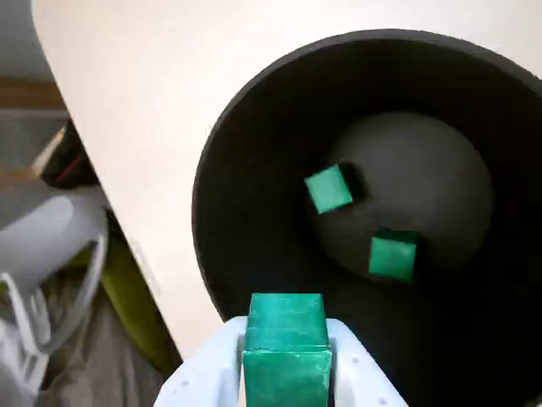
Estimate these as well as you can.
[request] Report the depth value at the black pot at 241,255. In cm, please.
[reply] 18.0
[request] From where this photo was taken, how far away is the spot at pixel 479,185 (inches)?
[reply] 6.4
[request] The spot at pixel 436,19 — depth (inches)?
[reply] 6.2
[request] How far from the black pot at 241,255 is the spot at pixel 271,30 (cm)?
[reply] 15.8
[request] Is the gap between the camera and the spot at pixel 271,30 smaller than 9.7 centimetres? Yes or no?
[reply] No
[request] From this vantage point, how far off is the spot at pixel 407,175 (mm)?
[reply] 179
